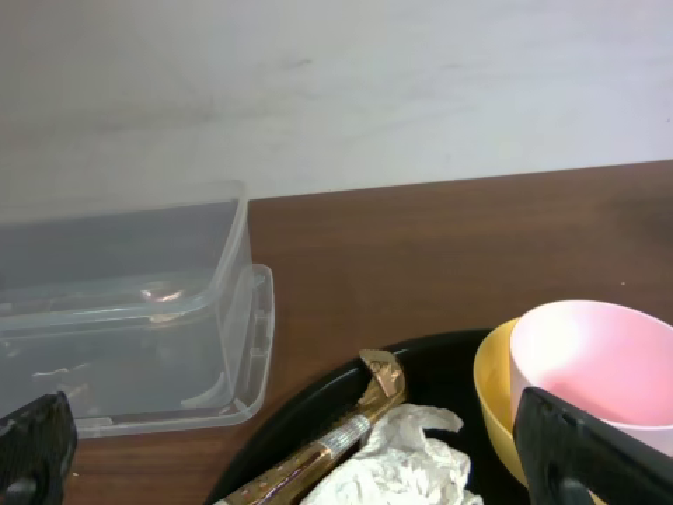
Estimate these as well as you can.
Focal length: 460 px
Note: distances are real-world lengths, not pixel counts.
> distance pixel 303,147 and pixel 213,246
Roughly 0.219 m.
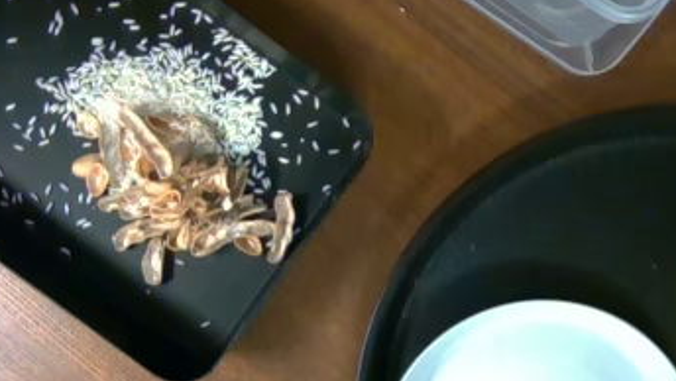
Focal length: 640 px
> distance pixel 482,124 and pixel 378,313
Roughly 0.127 m.
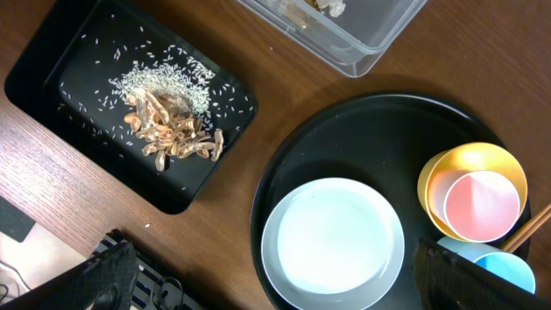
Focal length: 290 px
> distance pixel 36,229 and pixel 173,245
Roughly 0.199 m.
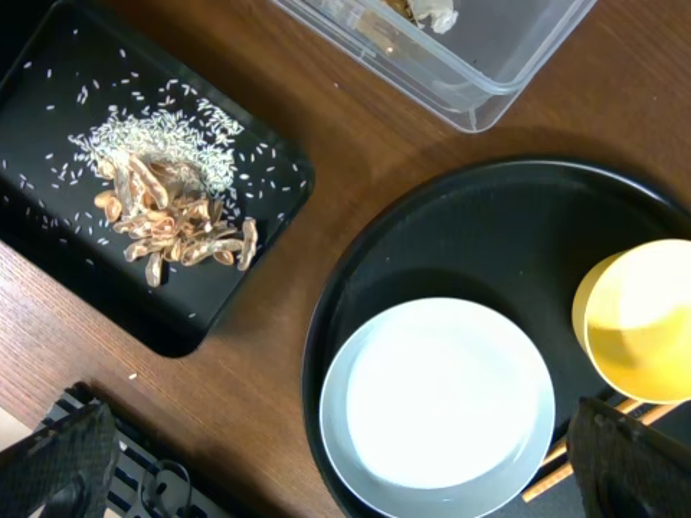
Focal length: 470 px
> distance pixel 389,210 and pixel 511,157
Roughly 0.103 m.
